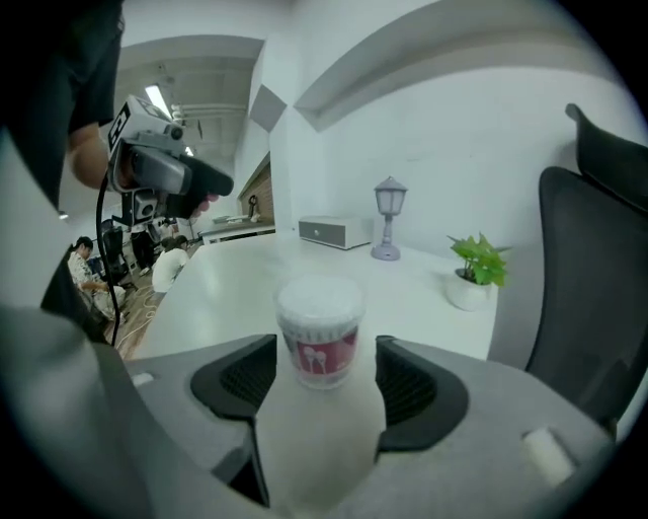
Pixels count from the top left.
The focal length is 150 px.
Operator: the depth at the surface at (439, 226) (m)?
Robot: Approx. 0.402 metres.
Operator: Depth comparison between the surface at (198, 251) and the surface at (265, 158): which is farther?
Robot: The surface at (265, 158).
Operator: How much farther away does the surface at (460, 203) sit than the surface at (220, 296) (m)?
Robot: Approx. 0.110 metres.
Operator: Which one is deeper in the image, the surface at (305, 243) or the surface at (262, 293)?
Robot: The surface at (305, 243).
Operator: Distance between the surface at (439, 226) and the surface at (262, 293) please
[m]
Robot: Approx. 0.512 metres.
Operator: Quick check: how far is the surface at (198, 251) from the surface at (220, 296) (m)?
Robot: Approx. 0.422 metres.
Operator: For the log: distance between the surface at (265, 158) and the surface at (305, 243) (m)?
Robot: Approx. 1.542 metres.
